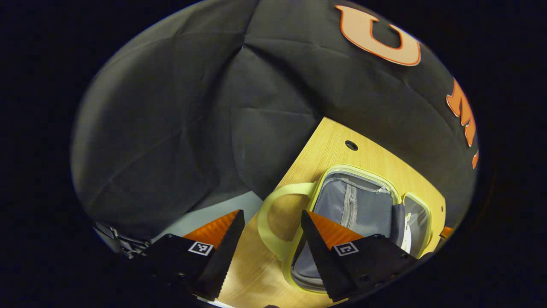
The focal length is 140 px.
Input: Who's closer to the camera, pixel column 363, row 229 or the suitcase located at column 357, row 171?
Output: pixel column 363, row 229
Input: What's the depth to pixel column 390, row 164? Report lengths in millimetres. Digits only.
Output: 402
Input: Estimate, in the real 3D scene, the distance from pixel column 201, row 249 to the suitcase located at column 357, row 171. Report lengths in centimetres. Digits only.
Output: 33.4
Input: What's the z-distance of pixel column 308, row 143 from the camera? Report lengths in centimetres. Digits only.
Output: 39.0
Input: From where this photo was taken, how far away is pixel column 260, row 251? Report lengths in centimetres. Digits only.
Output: 16.5
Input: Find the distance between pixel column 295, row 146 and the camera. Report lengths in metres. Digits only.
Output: 0.660
